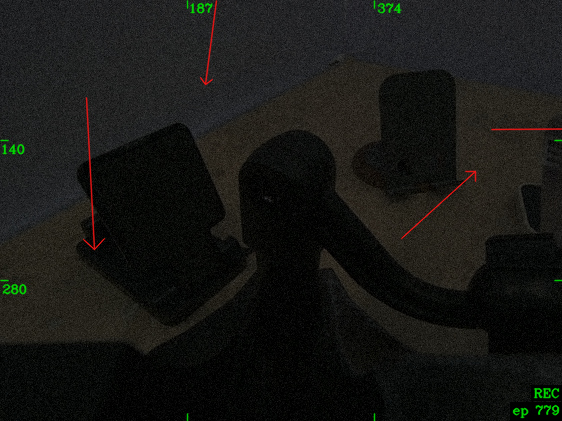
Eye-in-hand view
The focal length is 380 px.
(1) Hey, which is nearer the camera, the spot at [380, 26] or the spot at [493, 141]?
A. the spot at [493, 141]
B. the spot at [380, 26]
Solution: A. the spot at [493, 141]
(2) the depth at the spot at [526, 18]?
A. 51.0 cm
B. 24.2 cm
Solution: A. 51.0 cm
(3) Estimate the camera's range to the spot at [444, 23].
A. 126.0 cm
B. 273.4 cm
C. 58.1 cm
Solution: C. 58.1 cm
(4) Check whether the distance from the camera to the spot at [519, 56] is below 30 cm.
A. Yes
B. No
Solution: B. No
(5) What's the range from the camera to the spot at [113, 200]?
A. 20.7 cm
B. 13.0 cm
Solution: A. 20.7 cm
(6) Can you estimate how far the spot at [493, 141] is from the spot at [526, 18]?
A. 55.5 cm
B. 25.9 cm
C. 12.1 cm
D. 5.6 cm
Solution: B. 25.9 cm
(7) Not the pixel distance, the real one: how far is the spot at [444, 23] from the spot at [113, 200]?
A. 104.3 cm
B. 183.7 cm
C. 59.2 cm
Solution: C. 59.2 cm
